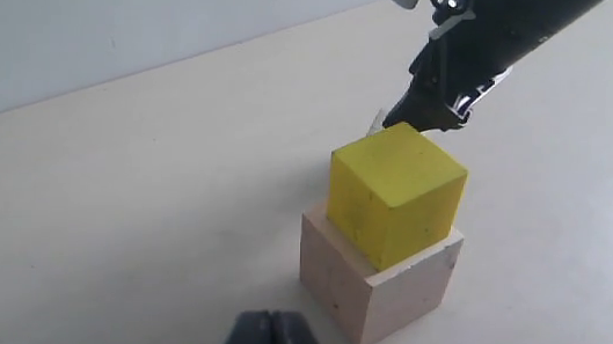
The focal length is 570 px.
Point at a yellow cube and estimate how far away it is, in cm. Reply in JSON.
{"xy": [396, 187], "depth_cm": 33.2}
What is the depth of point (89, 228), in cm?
49.8
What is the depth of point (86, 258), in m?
0.475
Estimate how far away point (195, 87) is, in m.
0.651
